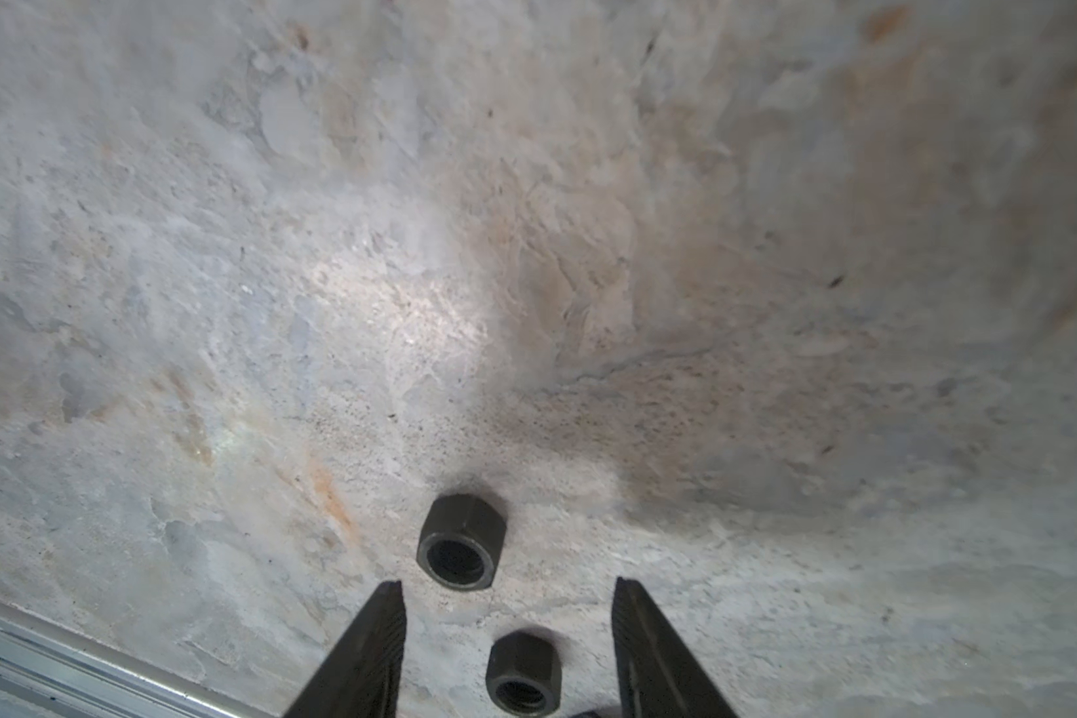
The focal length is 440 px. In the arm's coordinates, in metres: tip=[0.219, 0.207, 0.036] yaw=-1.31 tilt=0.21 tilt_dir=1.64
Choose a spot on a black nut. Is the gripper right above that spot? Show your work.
Black nut: at (465, 528)
Going straight down, the gripper lands at: (520, 522)
Gap right in the picture ≈ -0.013 m
Gap up in the picture ≈ 0.003 m
Picture right, in the arm's axes = (cos(yaw), sin(yaw)) = (cos(-1.31), sin(-1.31)) = (0.258, -0.966)
Picture up, in the arm's axes = (-sin(yaw), cos(yaw)) = (0.966, 0.258)
Move = gap right * picture right + gap up * picture up = -0.013 * (0.258, -0.966) + 0.003 * (0.966, 0.258) = (0.000, 0.013) m
Target = tip + move = (0.219, 0.207) + (0.000, 0.013) = (0.219, 0.220) m
Distance to move = sqrt(0.000^2 + 0.013^2) = 0.013 m
Lined up (within 0.02 m)? 0.013 < 0.02, so yes
